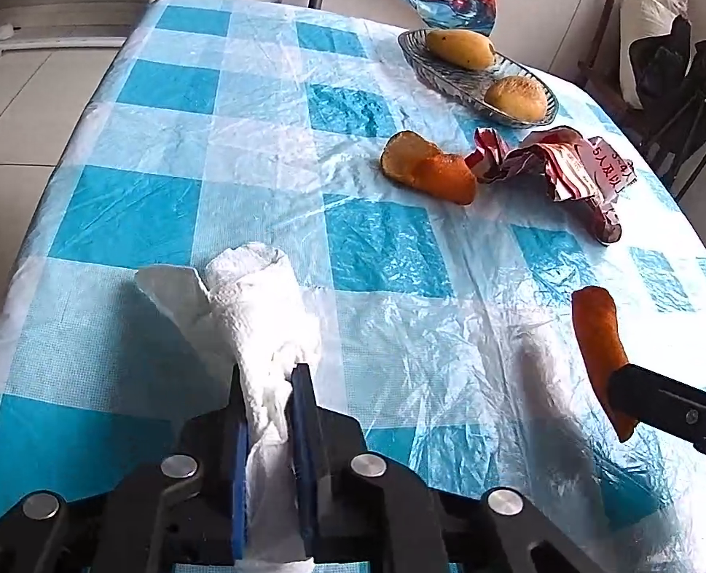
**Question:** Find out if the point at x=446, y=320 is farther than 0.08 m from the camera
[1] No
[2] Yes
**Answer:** [2] Yes

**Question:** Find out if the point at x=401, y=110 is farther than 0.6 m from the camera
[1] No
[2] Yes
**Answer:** [1] No

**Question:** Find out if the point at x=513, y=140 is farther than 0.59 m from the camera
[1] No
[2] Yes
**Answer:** [1] No

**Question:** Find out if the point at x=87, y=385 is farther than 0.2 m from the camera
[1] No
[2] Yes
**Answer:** [1] No

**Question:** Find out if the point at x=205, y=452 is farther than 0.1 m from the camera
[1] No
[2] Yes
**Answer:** [1] No

